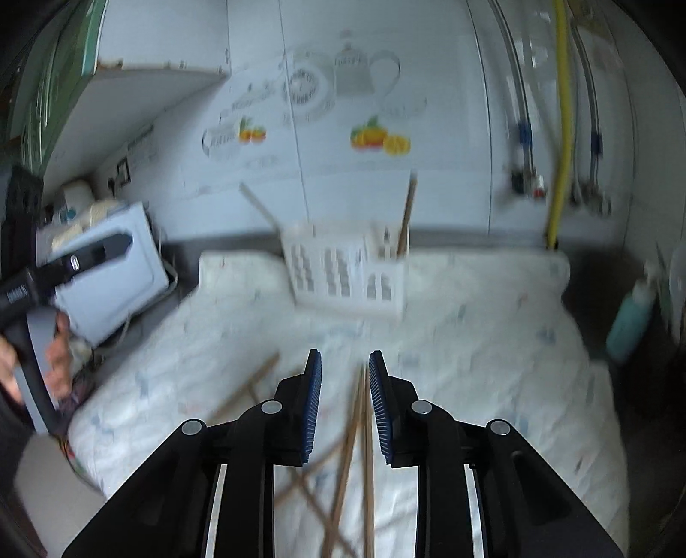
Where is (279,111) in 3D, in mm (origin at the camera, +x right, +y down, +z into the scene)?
(-113, -324, 386)

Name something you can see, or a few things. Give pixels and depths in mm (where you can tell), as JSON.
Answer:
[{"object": "white appliance", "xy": [112, 274]}, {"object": "holder", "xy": [343, 266], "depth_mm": 374}, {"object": "chopsticks", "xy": [350, 447], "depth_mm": 231}]

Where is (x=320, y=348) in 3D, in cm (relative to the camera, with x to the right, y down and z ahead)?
(-3.0, 8.0, 37.1)

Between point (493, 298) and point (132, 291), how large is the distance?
789 mm

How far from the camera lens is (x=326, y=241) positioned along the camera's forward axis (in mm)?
362

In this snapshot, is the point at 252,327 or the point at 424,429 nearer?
the point at 424,429

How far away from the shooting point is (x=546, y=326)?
0.326 m

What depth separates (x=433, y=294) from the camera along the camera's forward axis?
0.442 metres

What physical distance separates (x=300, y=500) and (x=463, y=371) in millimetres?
240

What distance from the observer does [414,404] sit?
3.05 inches

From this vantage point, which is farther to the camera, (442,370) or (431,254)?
(431,254)

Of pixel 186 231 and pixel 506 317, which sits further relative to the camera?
pixel 186 231

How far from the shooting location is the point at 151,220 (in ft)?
2.056

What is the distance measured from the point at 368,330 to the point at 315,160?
30.4 cm

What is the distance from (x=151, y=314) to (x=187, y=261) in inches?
7.31

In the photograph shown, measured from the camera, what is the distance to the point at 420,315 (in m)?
0.405

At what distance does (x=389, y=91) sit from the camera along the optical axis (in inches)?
12.72

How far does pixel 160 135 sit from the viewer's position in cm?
46.5
